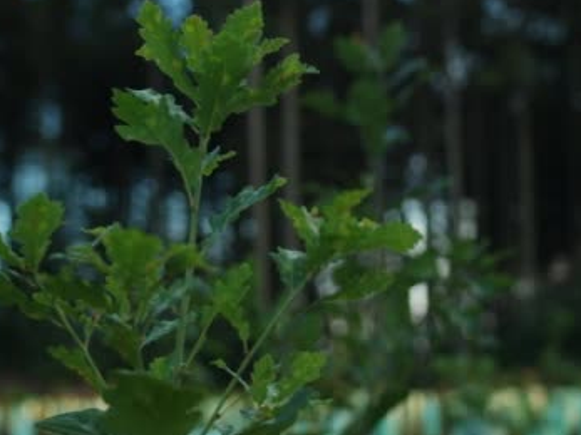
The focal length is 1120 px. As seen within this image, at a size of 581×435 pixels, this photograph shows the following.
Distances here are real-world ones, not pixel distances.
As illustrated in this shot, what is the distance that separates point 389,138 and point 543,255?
32658 millimetres

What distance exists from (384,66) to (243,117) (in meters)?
22.1

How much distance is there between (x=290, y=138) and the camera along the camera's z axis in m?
20.2

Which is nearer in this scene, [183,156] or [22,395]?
[183,156]

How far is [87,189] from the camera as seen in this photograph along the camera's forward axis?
3441cm

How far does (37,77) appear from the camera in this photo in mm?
29790

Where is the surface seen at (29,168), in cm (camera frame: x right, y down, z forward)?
(-757, -144, 3305)

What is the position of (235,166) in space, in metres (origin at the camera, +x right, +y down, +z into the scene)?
(-1.24, -1.15, 25.41)

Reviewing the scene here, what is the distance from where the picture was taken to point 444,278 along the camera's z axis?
6.64ft

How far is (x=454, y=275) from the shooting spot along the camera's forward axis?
6.68ft

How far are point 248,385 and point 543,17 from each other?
28.3 m

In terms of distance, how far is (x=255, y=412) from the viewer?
96 cm

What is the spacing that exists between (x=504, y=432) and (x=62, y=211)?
183 inches

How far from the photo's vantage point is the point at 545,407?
707 cm

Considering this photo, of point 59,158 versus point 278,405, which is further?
point 59,158

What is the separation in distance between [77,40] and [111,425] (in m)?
29.1

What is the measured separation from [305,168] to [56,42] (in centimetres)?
696

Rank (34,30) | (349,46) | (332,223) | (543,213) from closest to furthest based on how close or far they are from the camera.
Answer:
(332,223) < (349,46) < (34,30) < (543,213)

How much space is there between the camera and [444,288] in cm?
206

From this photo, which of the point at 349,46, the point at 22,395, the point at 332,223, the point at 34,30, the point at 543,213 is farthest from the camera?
the point at 543,213

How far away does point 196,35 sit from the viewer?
36.3 inches

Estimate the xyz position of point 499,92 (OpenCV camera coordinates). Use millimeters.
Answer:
(5440, -3246, 28858)

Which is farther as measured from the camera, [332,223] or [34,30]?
[34,30]
